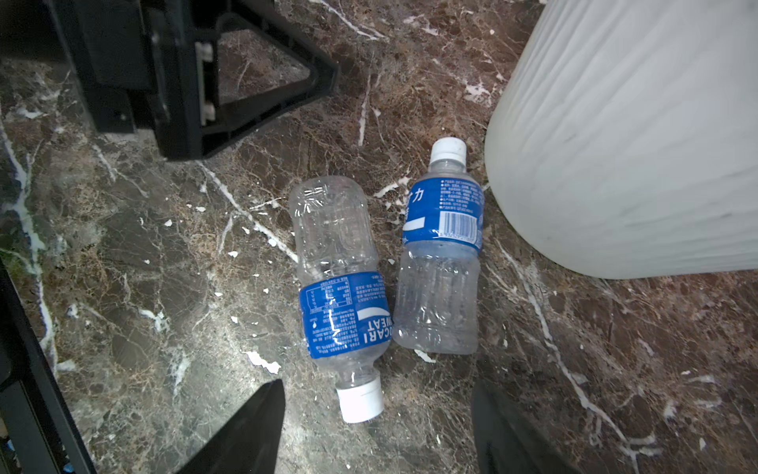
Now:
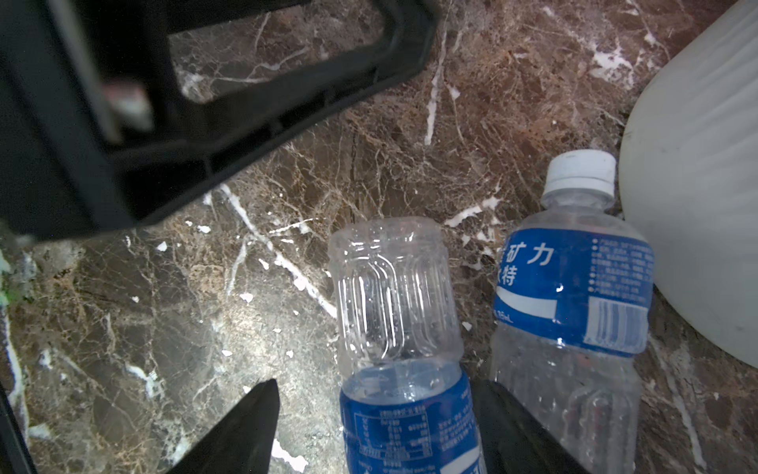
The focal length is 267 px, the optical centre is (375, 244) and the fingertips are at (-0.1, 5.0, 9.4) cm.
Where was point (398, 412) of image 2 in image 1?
[331, 281]
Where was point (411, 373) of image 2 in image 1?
[343, 270]
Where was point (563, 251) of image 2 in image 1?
[427, 189]
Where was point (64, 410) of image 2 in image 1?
[87, 347]
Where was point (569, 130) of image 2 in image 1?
[452, 133]
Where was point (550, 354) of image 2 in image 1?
[423, 249]
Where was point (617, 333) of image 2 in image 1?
[455, 229]
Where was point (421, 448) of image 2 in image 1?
[345, 300]
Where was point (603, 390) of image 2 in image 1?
[451, 264]
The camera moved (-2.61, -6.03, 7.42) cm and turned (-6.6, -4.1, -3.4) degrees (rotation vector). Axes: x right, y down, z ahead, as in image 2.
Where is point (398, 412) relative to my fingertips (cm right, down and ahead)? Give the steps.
Match in image 1: (331, 281)
Lens distortion: small
Corrected for the turn = (331, 281) rotated by (6.6, 4.1, 3.4) degrees = (350, 248)
Disparity in y = 248 − 412 = -164 px
Pixels from centre = 248 − 244 = 4 px
Depth = (focal length × move down − pixels from centre × move ahead) / disparity = (267 × (-6.03) − 4 × 7.42) / (-164) = (-1610.01 − 29.68) / (-164) = -1639.69 / (-164) = 10.0 cm
Right of the camera ≈ 0.9 cm
Down from the camera ≈ 5.9 cm
From the fingertips = (right, down, depth) − fingertips = (0.9, 5.9, 10.0) − (-0.1, 5.0, 9.4) = (1.0, 0.9, 0.6) cm
Between the fingers? maybe
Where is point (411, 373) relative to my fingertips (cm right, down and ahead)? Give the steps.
Match in image 1: (343, 270)
Lens distortion: small
Corrected for the turn = (343, 270) rotated by (6.6, 4.1, 3.4) degrees = (362, 238)
Disparity in y = 238 − 373 = -135 px
Pixels from centre = 238 − 244 = -6 px
Depth = (focal length × move down − pixels from centre × move ahead) / disparity = (267 × (-6.03) − (-6) × 7.42) / (-135) = (-1610.01 − (-44.52)) / (-135) = -1565.49 / (-135) = 11.6 cm
Right of the camera ≈ 1.6 cm
Down from the camera ≈ 5.2 cm
From the fingertips = (right, down, depth) − fingertips = (1.6, 5.2, 11.6) − (-0.1, 5.0, 9.4) = (1.7, 0.2, 2.2) cm
Between the fingers? no
